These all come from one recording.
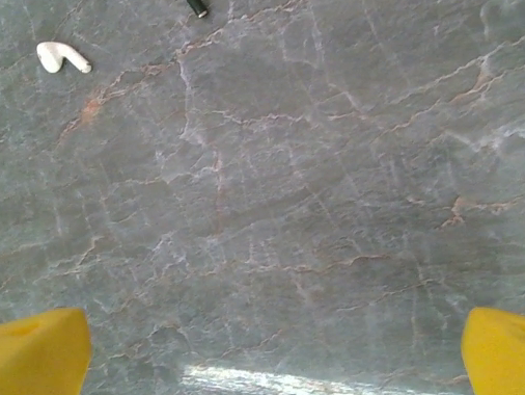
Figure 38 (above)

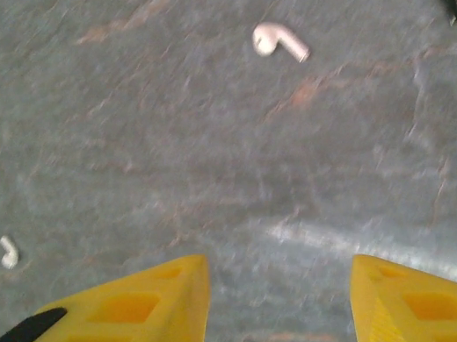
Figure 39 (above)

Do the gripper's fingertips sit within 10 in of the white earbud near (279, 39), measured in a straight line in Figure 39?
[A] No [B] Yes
[B]
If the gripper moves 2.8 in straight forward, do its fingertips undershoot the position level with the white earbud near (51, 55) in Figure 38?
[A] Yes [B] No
[A]
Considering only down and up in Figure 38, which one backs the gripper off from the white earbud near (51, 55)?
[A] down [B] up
[A]
